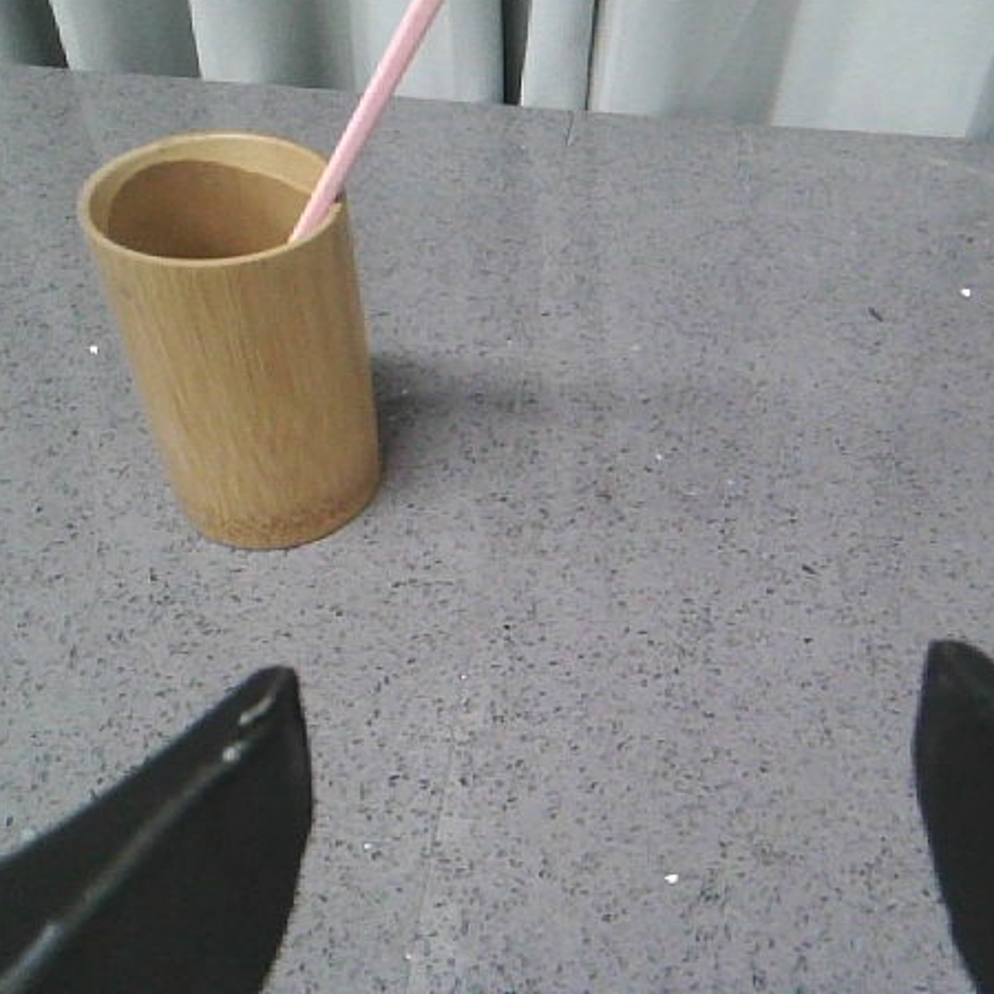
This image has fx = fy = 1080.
> Which direction of camera yaw, left or right, would take the bamboo holder at (241, 325) farther from the middle of the image?
Right.
> If you had to point to where the bamboo holder at (241, 325) isn't, would you point left or right of centre?
Right.
